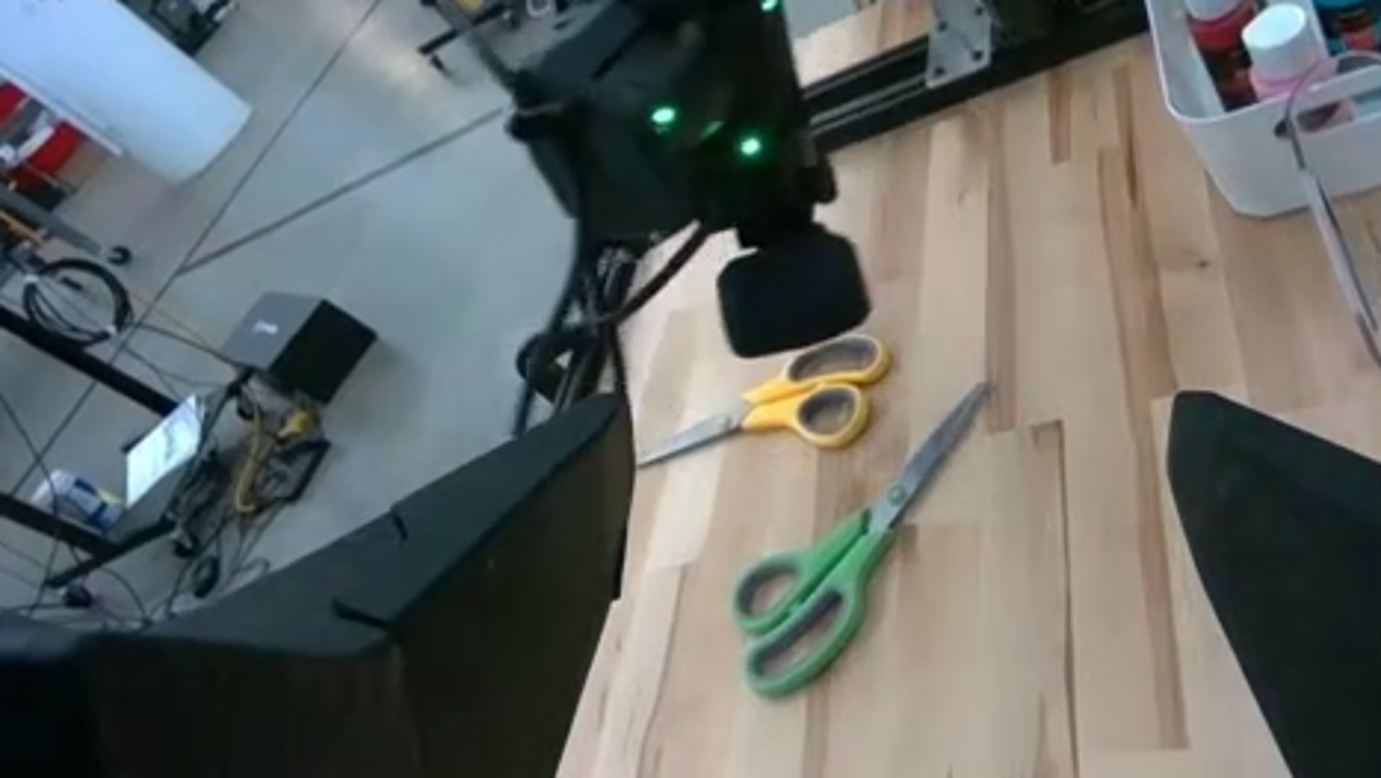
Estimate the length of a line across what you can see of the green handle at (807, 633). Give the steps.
Actual span ≈ 9.8 cm
Edges: (762, 693), (886, 531)
Span in pixels = √((886 − 762)² + (693 − 531)²) = 204 px
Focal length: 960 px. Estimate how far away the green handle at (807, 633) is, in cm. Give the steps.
Depth = focal length × actual span ÷ span in pixels = 960 × 9.8 ÷ 204 = 46.1 cm
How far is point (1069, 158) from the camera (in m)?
0.592
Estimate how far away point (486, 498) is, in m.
0.077
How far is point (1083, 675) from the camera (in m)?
0.392
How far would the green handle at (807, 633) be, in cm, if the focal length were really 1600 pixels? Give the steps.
Depth = focal length × actual span ÷ span in pixels = 1600 × 9.8 ÷ 204 = 76.9 cm
